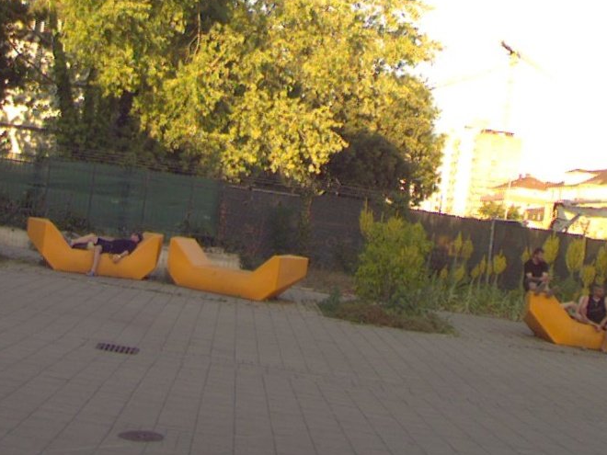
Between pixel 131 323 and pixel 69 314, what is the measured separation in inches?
33.2

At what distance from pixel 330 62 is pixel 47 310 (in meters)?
25.1

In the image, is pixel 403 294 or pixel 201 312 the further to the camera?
pixel 403 294

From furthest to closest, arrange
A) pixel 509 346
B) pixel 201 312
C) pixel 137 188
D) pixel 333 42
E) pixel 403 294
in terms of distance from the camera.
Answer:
pixel 333 42 > pixel 137 188 > pixel 403 294 > pixel 509 346 > pixel 201 312

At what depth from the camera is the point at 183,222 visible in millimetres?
22104

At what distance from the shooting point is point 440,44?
35.6 meters

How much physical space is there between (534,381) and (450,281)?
11.3 meters

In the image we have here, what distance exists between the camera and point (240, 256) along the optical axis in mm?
22044

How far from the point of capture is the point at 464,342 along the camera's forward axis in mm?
16051

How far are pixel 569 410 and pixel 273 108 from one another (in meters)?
26.6

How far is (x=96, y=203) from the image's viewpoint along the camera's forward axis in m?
24.3

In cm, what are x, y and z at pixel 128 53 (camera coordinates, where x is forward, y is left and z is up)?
(3245, 642, 612)

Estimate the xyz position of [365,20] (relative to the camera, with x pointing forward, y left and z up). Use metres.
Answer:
(37.80, -2.49, 8.21)

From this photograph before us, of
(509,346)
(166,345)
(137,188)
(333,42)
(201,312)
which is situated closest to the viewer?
(166,345)

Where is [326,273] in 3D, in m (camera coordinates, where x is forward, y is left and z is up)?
(23.89, -0.51, -1.14)

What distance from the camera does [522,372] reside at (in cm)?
1345

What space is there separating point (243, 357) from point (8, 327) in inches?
110

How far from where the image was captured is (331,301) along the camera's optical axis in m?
17.9

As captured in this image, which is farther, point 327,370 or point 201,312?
point 201,312

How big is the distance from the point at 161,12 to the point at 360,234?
15.0 m

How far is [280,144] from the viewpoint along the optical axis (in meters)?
37.8

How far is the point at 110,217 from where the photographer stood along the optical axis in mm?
24309

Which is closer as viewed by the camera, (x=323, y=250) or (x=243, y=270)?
(x=243, y=270)
